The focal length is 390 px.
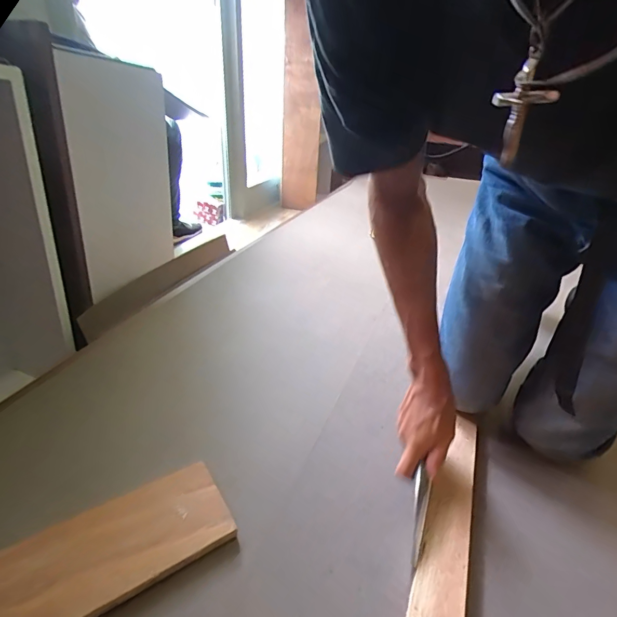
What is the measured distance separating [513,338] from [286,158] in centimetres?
166.6

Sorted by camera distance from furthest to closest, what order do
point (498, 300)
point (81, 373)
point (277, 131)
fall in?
point (277, 131) > point (81, 373) > point (498, 300)

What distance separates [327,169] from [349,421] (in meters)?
1.792

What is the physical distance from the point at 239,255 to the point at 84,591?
2.712 feet

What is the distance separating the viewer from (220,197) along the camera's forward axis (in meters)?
1.937

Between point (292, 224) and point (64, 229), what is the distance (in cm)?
72.4

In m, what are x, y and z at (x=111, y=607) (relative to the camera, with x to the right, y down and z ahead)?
(-0.196, 0.298, 0.388)

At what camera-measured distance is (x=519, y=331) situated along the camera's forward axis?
0.545 meters

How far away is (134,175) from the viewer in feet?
3.258

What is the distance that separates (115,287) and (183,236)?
2.360ft

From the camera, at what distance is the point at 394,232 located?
0.475 metres

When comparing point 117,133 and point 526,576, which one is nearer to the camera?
point 526,576

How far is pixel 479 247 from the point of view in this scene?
20.78 inches

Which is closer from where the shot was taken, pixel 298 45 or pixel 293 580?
pixel 293 580

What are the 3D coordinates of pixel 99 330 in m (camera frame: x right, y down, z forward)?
(-0.463, 0.048, 0.865)

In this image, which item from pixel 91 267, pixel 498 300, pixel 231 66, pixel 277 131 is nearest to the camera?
pixel 498 300

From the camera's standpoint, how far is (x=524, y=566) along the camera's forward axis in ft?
1.466

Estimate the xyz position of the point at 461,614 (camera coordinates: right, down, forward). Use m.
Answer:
(0.154, 0.306, 0.390)

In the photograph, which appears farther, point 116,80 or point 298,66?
point 298,66

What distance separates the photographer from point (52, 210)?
0.743 metres

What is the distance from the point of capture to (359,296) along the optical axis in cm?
147.6

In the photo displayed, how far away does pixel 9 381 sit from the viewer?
905 millimetres

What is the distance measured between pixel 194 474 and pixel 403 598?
28.5 cm
